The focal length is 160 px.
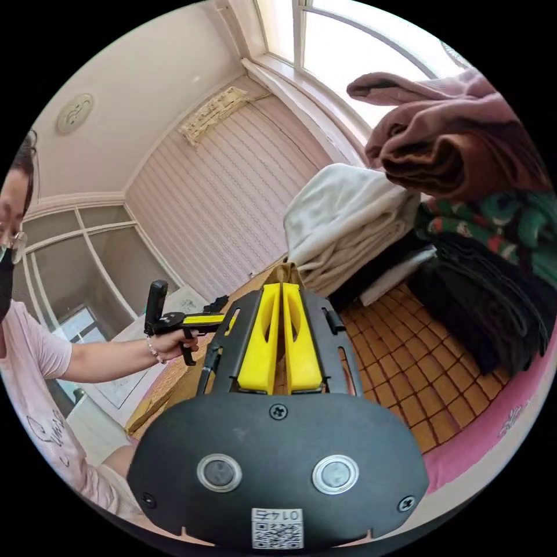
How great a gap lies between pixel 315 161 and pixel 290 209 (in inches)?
63.51

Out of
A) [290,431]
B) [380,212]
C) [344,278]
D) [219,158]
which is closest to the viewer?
[290,431]

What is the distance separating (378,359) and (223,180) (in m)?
2.10

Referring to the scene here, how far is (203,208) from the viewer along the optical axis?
1744mm

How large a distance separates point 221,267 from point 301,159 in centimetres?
166.3

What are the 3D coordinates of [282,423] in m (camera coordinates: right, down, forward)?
(0.001, 0.044, 0.040)

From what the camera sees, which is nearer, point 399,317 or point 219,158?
point 399,317

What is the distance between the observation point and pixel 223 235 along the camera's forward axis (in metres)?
1.90

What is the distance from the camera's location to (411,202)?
0.22m

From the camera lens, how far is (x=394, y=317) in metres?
0.27

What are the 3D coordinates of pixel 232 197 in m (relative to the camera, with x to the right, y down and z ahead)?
(-0.539, -1.023, 1.712)

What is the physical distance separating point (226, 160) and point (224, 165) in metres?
0.07

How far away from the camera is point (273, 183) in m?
1.66

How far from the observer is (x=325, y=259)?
0.30 m

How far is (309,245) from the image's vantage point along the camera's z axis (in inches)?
12.10

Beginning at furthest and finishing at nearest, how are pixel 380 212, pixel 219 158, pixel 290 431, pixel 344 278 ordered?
pixel 219 158, pixel 344 278, pixel 380 212, pixel 290 431

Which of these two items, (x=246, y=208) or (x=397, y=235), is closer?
(x=397, y=235)

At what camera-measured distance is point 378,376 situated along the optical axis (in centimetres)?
19.8

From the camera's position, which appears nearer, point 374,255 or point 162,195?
point 374,255

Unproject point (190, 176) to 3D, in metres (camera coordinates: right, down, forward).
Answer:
(-1.085, -1.319, 1.558)

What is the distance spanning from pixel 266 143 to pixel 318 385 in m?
2.17

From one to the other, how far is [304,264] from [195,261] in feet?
6.87

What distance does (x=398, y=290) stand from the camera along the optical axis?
11.99 inches
